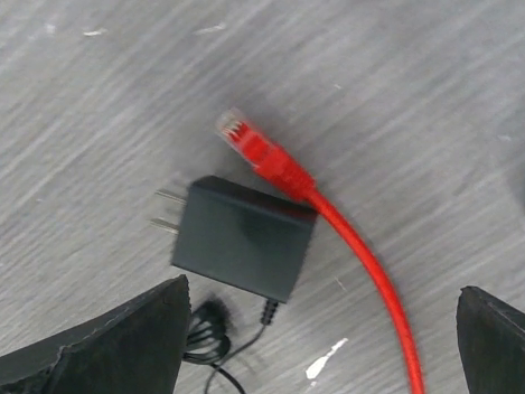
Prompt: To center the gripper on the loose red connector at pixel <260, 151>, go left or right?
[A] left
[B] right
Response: A

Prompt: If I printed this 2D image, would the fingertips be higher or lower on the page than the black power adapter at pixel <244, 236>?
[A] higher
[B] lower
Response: B

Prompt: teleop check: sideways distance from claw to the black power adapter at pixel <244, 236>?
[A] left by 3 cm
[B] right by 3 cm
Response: A

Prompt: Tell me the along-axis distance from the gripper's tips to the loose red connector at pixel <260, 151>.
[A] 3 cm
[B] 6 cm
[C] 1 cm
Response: B

